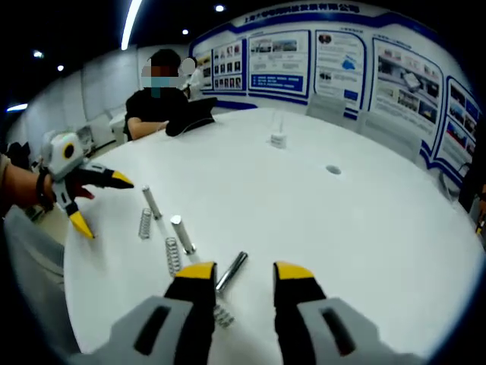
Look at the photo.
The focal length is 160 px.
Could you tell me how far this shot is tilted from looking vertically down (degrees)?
55 degrees
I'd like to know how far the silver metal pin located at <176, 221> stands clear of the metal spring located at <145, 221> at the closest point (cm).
6.3cm
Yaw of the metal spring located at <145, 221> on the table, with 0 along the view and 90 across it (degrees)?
16 degrees
